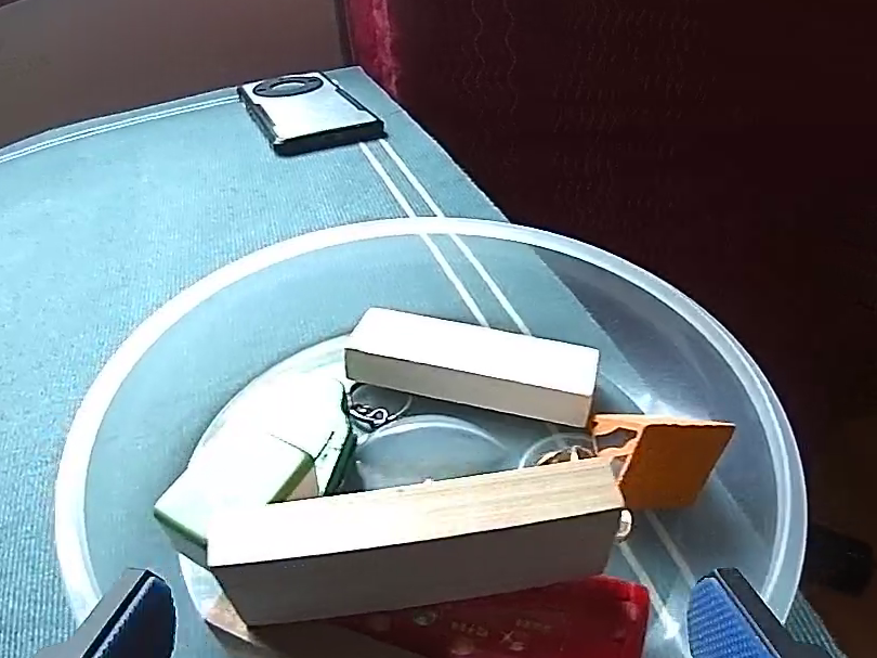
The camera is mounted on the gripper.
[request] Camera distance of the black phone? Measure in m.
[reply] 0.439
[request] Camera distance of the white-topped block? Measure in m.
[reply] 0.231
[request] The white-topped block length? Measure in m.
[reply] 0.090
